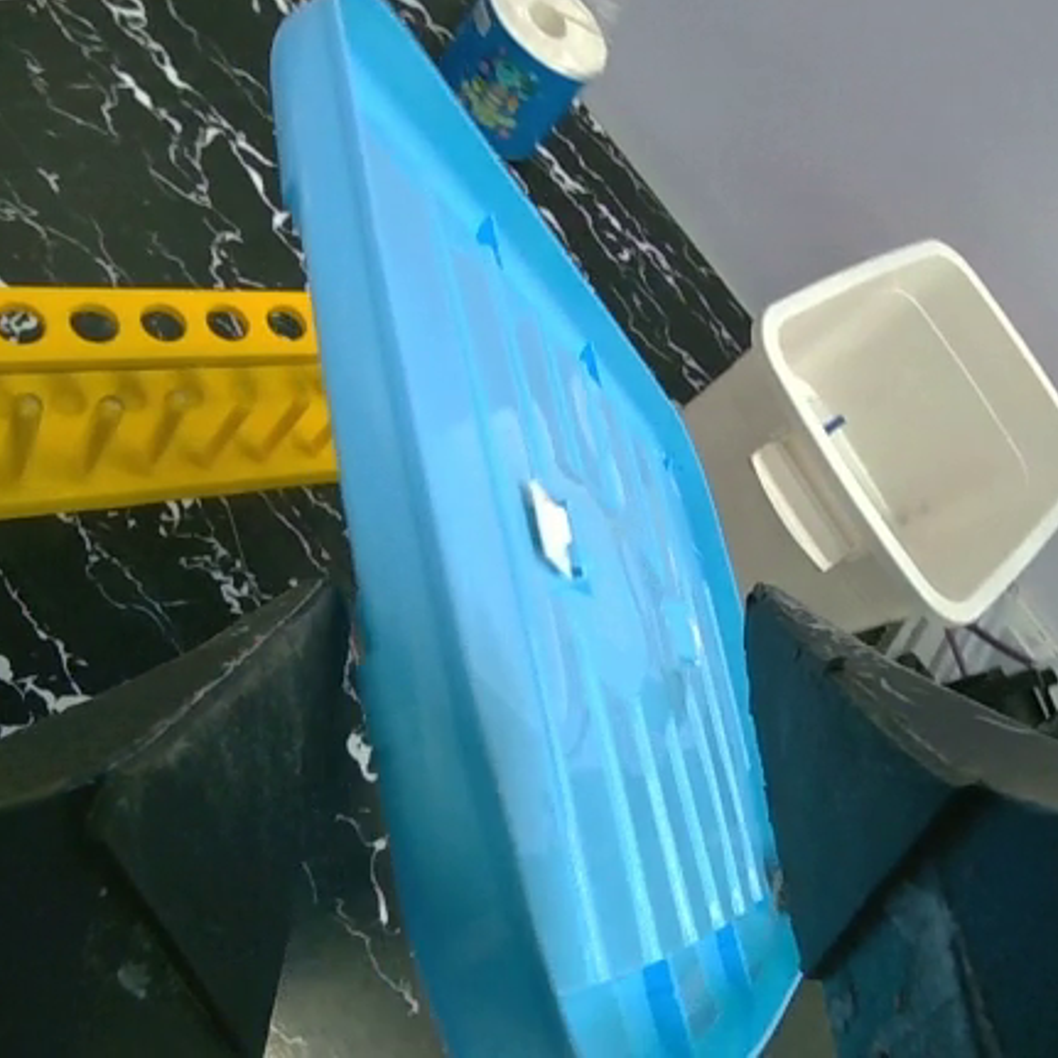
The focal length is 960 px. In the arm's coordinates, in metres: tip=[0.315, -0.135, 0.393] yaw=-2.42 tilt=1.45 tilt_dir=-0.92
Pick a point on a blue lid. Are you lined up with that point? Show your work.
Blue lid: at (556, 688)
Going straight down, the gripper lands at: (97, 904)
Gap right in the picture ≈ 0.034 m
Gap up in the picture ≈ 0.008 m
Picture right, in the arm's axes = (cos(yaw), sin(yaw)) = (cos(-2.42), sin(-2.42)) = (-0.751, -0.661)
Picture up, in the arm's axes = (-sin(yaw), cos(yaw)) = (0.661, -0.751)
Move = gap right × picture right + gap up × picture up = 0.034 × (-0.751, -0.661) + 0.008 × (0.661, -0.751) = (-0.020, -0.028) m
Target = tip + move = (0.315, -0.135) + (-0.020, -0.028) = (0.295, -0.163) m
Length of the move = √((-0.020)² + (-0.028)²) = 0.034 m
Lined up (within 0.02 m)? 0.034 ≥ 0.02, so no
